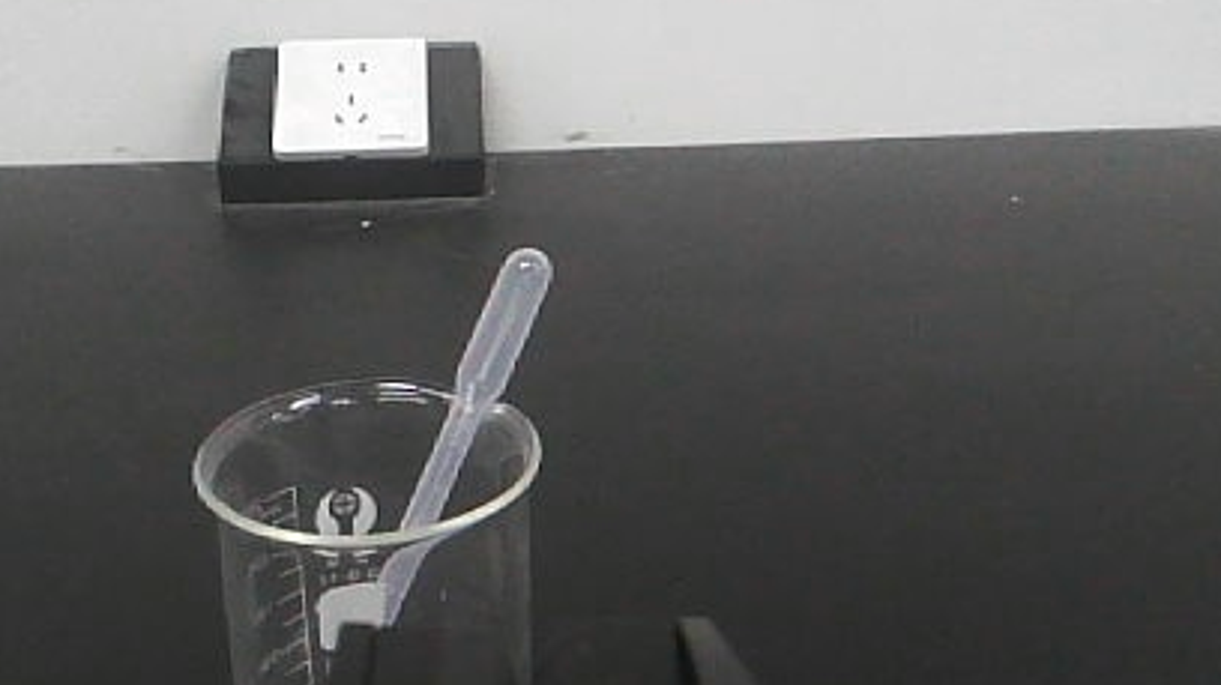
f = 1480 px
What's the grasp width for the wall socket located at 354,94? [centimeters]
It's about 8.3 cm across.
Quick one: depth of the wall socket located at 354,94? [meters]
Close to 0.824 m.
